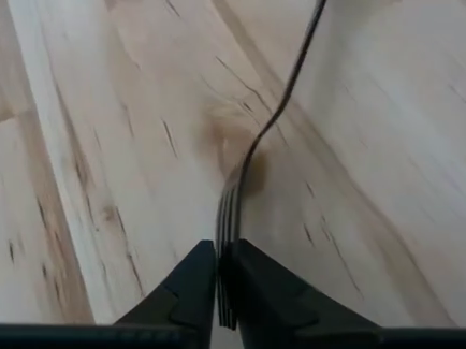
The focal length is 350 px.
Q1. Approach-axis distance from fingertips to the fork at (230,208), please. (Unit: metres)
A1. About 0.012 m, forward only.

